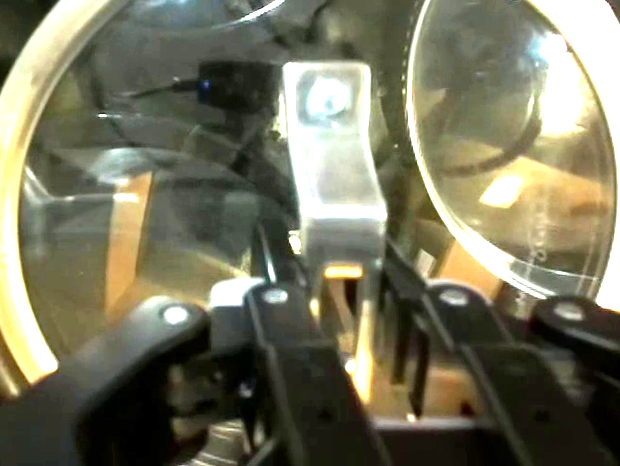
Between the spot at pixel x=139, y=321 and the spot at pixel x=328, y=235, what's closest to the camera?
The spot at pixel x=139, y=321.
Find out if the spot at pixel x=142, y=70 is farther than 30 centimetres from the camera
No.
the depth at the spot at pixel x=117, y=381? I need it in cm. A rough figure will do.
10 centimetres.
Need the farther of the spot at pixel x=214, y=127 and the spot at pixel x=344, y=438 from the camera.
The spot at pixel x=214, y=127.
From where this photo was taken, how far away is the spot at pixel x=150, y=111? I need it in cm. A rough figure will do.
17 centimetres.
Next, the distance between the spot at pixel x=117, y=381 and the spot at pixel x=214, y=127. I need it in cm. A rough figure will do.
9 centimetres.
